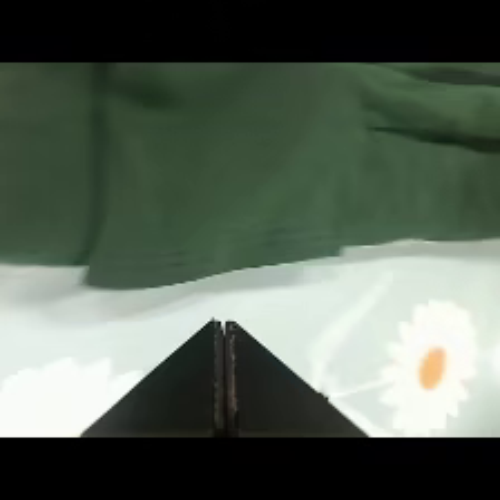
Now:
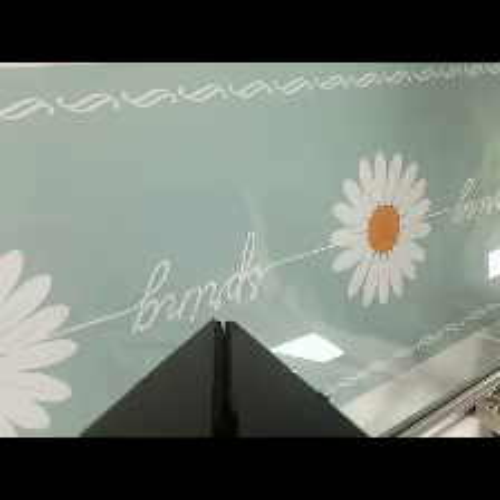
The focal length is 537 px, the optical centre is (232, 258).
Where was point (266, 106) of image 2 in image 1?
[347, 256]
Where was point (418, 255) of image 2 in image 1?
[462, 394]
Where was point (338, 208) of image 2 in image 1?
[396, 347]
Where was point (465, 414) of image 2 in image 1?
out of view
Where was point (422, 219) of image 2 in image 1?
[469, 362]
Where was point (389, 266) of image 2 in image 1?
[435, 403]
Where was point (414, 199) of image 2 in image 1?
[462, 343]
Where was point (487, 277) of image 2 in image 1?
out of view
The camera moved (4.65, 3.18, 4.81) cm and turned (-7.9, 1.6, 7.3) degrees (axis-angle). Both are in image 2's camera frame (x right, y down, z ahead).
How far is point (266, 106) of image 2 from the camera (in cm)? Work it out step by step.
In image 1: (347, 256)
Lens distortion: small
With the camera's turn undone = (347, 256) rotated by (7.9, -1.6, -7.3) degrees = (327, 168)
Parallax in y = 168 − 106 = 62 px
Pixels from centre = 168 − 258 = -90 px
Depth = (focal length × move down − pixels from centre × move ahead) / parallax = (537 × 3.18 − (-90) × 4.81) / 62 = (1707.66 − (-432.9)) / 62 = 2140.56 / 62 = 34.5 cm
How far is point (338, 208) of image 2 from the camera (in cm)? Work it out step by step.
In image 1: (396, 347)
Lens distortion: small
With the camera's turn undone = (396, 347) rotated by (7.9, -1.6, -7.3) degrees = (383, 252)
Parallax in x = 383 − 338 = 45 px
Pixels from centre = 383 − 232 = 151 px
Depth = (focal length × move right − pixels from centre × move ahead) / parallax = (537 × 4.65 − 151 × 4.81) / 45 = (2497.05 − 726.31) / 45 = 1770.74 / 45 = 39.3 cm
